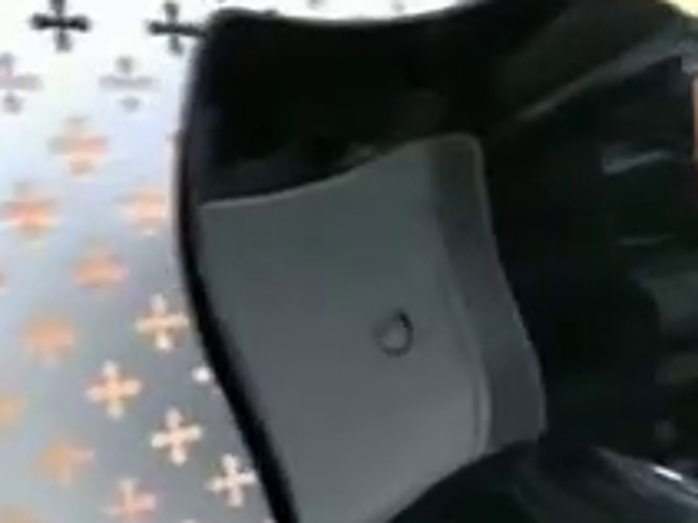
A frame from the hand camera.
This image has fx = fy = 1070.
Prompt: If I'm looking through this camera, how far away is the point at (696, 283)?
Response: 16.4 cm

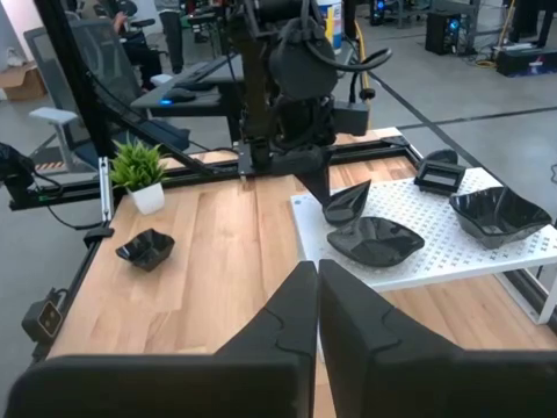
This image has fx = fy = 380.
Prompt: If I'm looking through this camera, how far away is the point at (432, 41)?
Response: 489.0 cm

